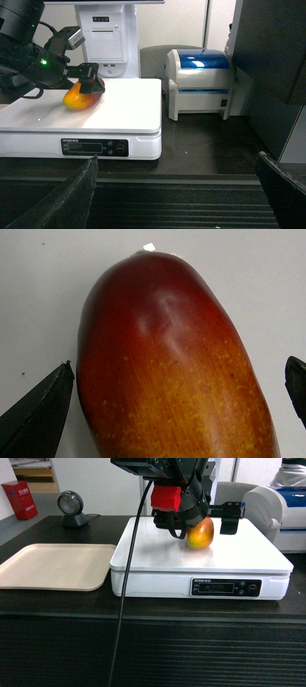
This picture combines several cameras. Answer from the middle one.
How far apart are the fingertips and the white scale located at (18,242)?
126 millimetres

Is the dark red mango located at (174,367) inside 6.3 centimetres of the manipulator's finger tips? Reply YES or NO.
YES

